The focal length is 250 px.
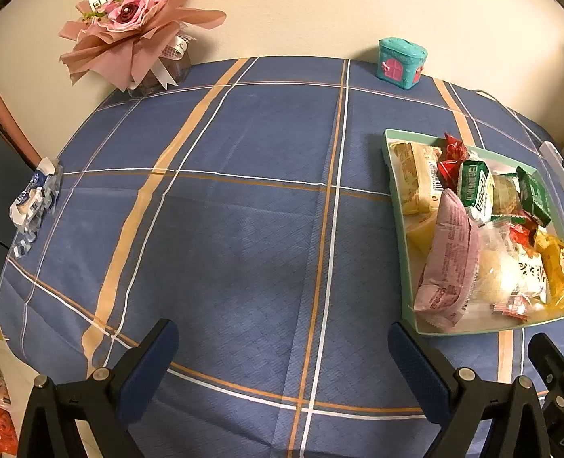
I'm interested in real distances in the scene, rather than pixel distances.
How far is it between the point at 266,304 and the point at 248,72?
1.454 ft

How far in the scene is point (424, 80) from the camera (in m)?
0.396

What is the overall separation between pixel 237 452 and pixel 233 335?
10.8cm

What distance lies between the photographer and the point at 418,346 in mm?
77

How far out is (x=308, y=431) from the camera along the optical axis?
0.488ft

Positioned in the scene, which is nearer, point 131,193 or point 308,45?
point 131,193

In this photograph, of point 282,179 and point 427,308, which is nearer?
point 427,308

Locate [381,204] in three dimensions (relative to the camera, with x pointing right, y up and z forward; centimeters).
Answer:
(10.5, 2.8, 24.8)

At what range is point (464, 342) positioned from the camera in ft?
0.549

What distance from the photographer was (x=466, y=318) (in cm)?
17.7

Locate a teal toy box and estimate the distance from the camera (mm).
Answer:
(401, 64), 331 mm

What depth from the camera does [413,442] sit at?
12.8 cm

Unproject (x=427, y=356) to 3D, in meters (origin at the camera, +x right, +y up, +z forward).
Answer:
(0.054, -0.045, 0.071)

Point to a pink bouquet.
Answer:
(137,26)

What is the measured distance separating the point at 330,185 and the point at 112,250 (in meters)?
0.265

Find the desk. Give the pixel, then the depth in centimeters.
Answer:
(242, 214), 25.6 centimeters

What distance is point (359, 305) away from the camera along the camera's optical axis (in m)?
0.199

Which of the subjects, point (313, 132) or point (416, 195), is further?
point (313, 132)

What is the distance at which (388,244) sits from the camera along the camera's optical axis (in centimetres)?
22.5

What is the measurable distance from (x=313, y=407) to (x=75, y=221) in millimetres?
395
